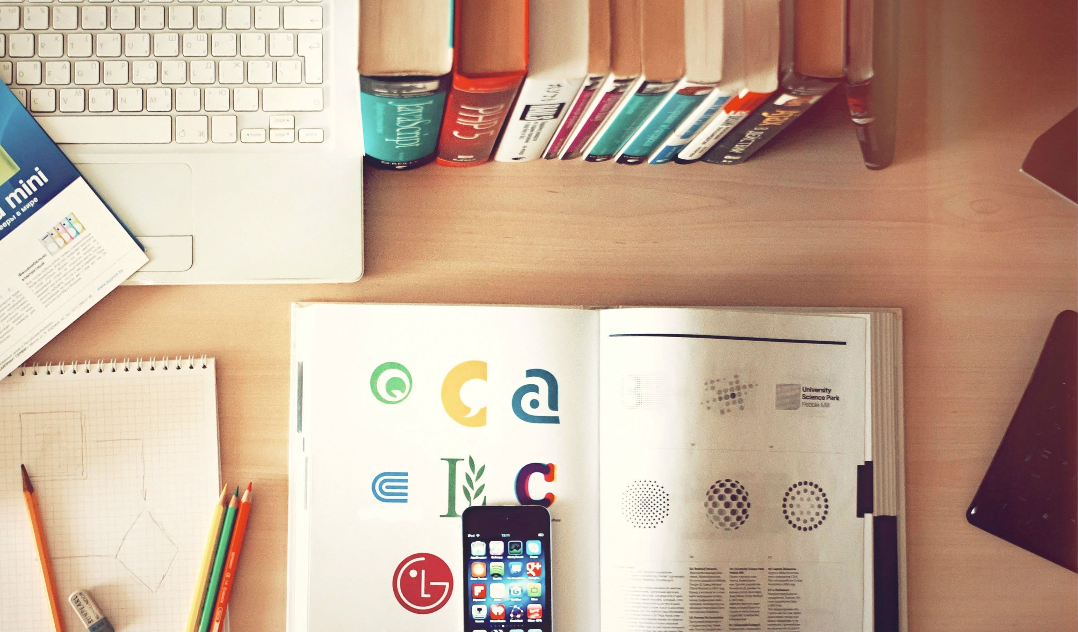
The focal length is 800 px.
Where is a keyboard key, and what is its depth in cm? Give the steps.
Pixel: (108, 128)
Endpoints: (41, 126), (172, 129)
Span in the image = √((172 − 41)² + (129 − 126)²) = 131 px
Physical span ≈ 8.1 cm
Depth = focal length × physical span / span in the image = 800 × 8.1 / 131 = 49.5 cm
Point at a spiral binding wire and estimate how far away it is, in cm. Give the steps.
Pixel: (115, 365)
Endpoints: (8, 374), (208, 358)
Span in the image = √((208 − 8)² + (374 − 358)²) = 201 px
Physical span ≈ 12.8 cm
Depth = focal length × physical span / span in the image = 800 × 12.8 / 201 = 50.9 cm
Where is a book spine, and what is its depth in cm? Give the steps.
Pixel: (770, 119)
Endpoints: (713, 164), (829, 79)
Span in the image = √((829 − 713)² + (164 − 79)²) = 144 px
Physical span ≈ 8.6 cm
Depth = focal length × physical span / span in the image = 800 × 8.6 / 144 = 47.8 cm
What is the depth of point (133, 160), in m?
0.497
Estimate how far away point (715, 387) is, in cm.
50.5
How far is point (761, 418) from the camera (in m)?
0.509
